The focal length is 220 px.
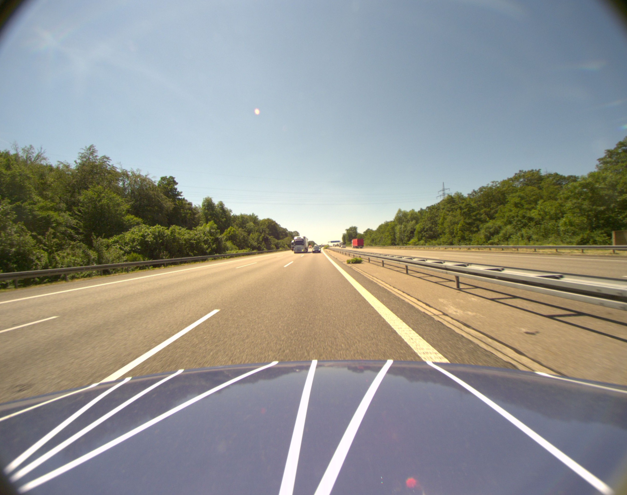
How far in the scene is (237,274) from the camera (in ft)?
44.7

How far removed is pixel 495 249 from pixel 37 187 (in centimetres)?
5882

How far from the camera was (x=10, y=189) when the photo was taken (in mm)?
23656

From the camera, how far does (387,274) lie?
38.4ft

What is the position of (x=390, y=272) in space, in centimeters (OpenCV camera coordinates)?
(418, 140, 1210)

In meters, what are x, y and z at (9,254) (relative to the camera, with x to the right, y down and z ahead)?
(-16.95, 0.39, 12.51)

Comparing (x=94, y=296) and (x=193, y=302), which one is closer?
(x=193, y=302)

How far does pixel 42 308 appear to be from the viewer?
6.95 m

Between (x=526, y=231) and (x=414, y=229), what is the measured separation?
107ft

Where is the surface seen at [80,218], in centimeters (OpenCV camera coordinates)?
(-3895, -485, 3745)

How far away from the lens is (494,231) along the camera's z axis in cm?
3234

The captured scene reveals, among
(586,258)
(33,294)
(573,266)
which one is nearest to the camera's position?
(33,294)

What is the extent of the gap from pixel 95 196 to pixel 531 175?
365 ft

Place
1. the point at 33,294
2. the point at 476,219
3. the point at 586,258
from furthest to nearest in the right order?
the point at 476,219 > the point at 586,258 > the point at 33,294

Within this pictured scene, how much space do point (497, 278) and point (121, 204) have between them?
51.8m

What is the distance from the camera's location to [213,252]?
36258 mm

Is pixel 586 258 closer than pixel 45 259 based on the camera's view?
No

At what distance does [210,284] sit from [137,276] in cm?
775

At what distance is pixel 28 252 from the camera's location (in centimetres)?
1327

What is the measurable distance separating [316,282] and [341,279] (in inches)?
49.5

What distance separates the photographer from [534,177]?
70.0m

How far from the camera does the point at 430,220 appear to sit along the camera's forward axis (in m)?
54.9

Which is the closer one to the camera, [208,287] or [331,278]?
[208,287]
